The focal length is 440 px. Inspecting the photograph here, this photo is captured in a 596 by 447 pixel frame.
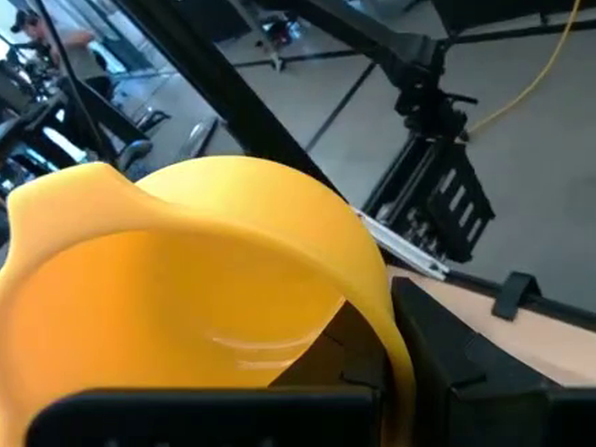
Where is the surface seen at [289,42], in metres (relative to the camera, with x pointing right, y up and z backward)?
(-0.059, 1.481, -3.655)

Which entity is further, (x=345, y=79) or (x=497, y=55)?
(x=345, y=79)

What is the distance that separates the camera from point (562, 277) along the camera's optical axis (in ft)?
3.922

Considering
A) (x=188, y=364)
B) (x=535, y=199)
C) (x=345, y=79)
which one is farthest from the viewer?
(x=345, y=79)

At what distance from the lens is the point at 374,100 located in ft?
7.796

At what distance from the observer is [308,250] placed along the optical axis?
0.255 feet

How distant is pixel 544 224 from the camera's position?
1.331m

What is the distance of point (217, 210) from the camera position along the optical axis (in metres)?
0.079

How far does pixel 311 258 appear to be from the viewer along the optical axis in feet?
0.253

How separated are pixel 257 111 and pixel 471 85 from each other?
182.2 centimetres

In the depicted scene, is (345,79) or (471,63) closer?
(471,63)

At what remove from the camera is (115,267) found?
0.378ft

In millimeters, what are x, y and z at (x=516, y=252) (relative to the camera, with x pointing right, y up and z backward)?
(693, -93, -1332)

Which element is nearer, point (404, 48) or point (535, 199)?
point (404, 48)

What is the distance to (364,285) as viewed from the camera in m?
0.080

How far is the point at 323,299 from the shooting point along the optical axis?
12.2 cm

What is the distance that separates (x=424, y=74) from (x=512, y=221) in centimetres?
97.6

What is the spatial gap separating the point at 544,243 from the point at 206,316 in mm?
1409

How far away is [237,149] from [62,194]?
2.929ft

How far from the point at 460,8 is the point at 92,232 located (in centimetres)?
261.8

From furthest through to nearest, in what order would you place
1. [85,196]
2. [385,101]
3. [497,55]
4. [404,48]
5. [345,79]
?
[345,79], [385,101], [497,55], [404,48], [85,196]

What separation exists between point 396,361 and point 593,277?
1344mm

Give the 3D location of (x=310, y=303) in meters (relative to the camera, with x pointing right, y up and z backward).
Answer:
(0.004, -0.022, -0.123)
